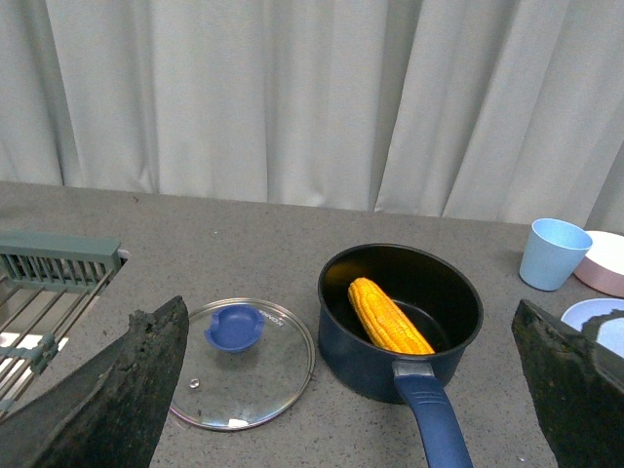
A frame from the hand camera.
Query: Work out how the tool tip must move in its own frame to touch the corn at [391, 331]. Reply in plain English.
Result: In the gripper's own frame, the offset from the fingertips to the corn at [391, 331] is 7.0 centimeters to the right, 20.5 centimeters down and 21.2 centimeters forward.
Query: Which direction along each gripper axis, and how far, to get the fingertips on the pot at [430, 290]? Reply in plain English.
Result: The fingertips will meet the pot at [430, 290] after a gripper-frame move of 13.5 centimeters to the right, 22.4 centimeters down and 30.3 centimeters forward.
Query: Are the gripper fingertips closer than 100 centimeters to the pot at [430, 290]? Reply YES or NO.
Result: YES.
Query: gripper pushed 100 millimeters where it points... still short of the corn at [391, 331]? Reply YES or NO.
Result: YES.
